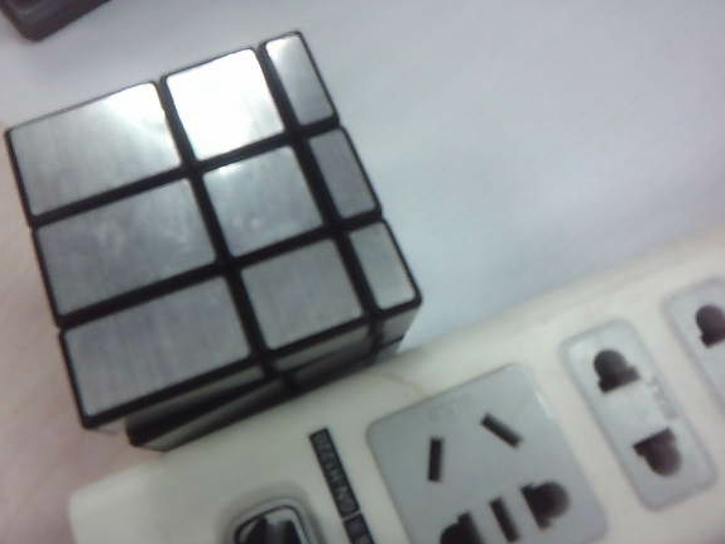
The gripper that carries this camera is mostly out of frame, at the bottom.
depth from camera for the power strip @ (x=546, y=473)
Roughly is fine. -> Approximately 106 millimetres.
Relative to where the hand is now, is the power strip @ (x=546, y=473) left or right? -> Right.
